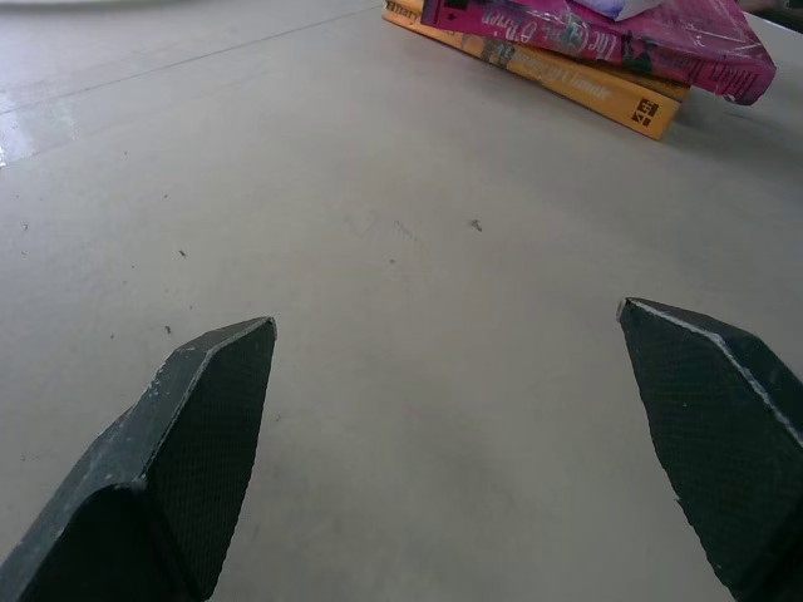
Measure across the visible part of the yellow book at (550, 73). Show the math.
Real span ≈ 21.4 cm
Opposite edges: (390, 22), (674, 113)
Span in the image = √((674 − 390)² + (113 − 22)²) = 298 px
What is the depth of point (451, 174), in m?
0.257
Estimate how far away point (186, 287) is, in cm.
17.8
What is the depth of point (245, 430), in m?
0.083
